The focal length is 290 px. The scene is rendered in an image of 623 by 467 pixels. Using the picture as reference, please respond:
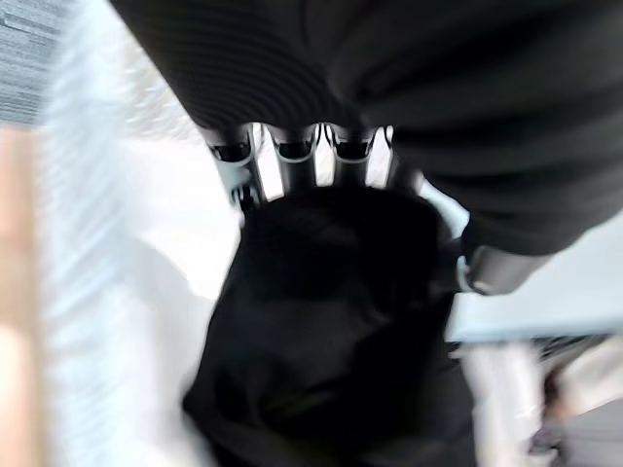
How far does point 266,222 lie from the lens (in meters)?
0.115

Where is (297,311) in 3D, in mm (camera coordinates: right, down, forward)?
(-8, 24, 102)

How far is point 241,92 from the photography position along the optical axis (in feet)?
0.233

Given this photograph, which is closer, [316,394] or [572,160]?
[572,160]

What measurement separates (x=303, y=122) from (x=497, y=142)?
46mm

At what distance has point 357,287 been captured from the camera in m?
0.105

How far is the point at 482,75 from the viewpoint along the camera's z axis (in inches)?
1.81

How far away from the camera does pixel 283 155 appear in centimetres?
13.2

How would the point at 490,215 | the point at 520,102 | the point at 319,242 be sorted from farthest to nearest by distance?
the point at 319,242 > the point at 490,215 > the point at 520,102

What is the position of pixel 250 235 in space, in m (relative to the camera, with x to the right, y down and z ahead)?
(-0.027, -0.003, 0.114)

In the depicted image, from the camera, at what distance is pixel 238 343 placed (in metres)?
0.102

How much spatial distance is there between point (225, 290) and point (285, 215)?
3.7 cm

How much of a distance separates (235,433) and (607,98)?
0.121m

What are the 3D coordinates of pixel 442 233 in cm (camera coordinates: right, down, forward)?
(4.7, -0.3, 11.4)

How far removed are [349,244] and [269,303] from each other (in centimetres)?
3.6

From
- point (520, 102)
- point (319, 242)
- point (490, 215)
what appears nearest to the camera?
point (520, 102)

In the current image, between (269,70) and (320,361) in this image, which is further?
(320,361)

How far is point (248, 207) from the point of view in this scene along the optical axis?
0.129m

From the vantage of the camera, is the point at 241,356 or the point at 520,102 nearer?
the point at 520,102

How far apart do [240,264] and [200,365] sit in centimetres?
3.9

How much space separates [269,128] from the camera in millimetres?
124

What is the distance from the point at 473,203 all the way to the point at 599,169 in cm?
2.2

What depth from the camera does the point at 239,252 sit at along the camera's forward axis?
0.115m
